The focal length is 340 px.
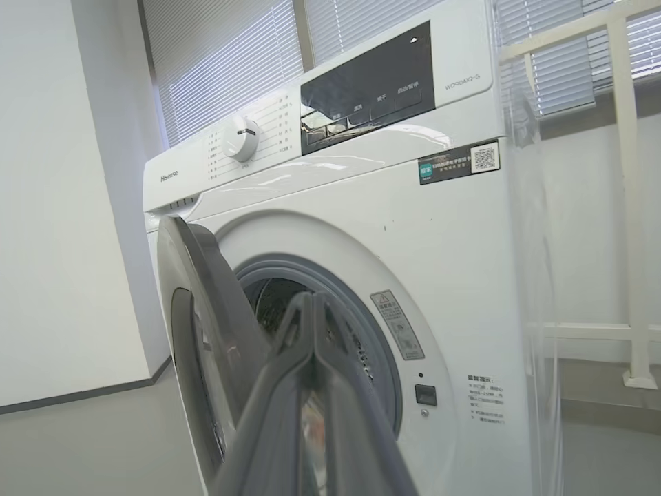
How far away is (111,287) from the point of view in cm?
140.0

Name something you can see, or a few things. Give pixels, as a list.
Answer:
- door (206, 310)

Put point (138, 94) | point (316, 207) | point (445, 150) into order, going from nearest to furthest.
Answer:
1. point (445, 150)
2. point (316, 207)
3. point (138, 94)

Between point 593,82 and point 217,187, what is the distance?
1.017 meters

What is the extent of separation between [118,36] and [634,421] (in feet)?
9.217

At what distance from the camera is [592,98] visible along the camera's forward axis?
90.5 cm

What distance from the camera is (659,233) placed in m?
0.862

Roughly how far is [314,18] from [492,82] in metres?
1.317

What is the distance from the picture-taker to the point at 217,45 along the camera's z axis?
5.285 ft

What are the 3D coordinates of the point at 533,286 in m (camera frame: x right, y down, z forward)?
(0.183, 0.035, 0.317)

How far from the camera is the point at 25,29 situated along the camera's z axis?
133.4 centimetres

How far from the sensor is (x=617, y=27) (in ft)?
2.665

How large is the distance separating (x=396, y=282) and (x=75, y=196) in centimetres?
156.3

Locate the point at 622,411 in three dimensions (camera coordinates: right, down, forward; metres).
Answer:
(0.700, 0.393, 0.833)

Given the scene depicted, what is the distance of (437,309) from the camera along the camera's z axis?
0.306 meters

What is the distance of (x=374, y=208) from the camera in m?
0.326

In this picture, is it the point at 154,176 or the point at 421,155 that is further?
the point at 154,176

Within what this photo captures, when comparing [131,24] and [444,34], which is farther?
[131,24]
